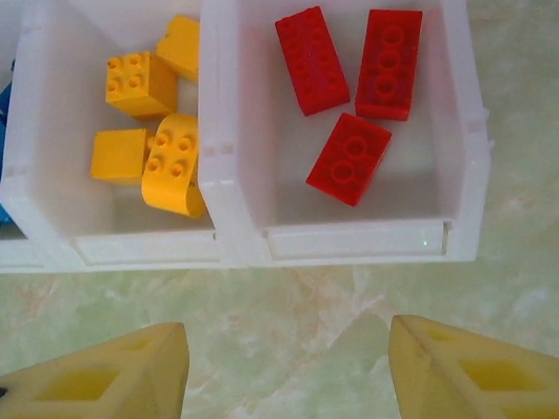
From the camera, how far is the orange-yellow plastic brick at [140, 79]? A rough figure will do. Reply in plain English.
From where the picture was taken, the orange-yellow plastic brick at [140, 79] is about 263mm away.
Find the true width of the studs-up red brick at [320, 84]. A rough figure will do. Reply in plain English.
Side to side, the width of the studs-up red brick at [320, 84] is about 30mm.
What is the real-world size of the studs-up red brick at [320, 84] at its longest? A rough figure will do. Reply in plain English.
The maximum extent of the studs-up red brick at [320, 84] is roughly 65mm.
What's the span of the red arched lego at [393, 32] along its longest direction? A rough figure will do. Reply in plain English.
A ruler laid along the red arched lego at [393, 32] would read about 66mm.
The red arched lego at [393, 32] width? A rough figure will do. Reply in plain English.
Side to side, the width of the red arched lego at [393, 32] is about 32mm.
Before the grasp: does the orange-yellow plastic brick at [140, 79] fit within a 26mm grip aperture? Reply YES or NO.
NO
